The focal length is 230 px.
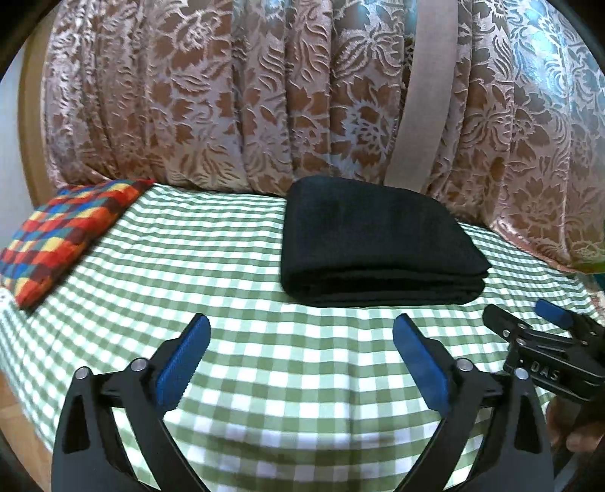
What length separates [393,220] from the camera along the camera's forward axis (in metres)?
0.311

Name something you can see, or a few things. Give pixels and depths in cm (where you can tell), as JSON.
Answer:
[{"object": "black pants", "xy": [370, 241], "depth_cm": 26.4}, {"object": "multicoloured checked cushion", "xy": [56, 234]}, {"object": "brown floral curtain", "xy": [264, 94], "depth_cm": 34.6}, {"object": "green checked cloth", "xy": [212, 265], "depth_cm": 31.1}]

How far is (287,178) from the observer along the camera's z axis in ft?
1.546

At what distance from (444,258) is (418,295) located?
5.6 centimetres

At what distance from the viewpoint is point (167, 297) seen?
0.262 meters

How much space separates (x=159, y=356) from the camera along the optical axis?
70mm

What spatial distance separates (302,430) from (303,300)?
0.463 ft

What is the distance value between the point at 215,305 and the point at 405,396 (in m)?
0.228

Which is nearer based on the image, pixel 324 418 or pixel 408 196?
pixel 324 418

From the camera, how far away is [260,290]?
0.911 feet

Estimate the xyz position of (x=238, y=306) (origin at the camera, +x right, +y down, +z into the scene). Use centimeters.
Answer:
(-7.5, 6.1, 25.7)

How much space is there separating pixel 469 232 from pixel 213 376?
1.843 feet

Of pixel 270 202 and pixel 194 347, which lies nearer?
pixel 194 347

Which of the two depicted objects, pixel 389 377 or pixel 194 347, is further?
pixel 389 377

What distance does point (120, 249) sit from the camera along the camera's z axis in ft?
1.080

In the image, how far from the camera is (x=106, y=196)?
360 mm

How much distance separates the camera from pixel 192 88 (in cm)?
32.9

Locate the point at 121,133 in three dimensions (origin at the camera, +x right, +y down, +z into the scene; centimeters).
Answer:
(-46.1, -30.7, 39.9)
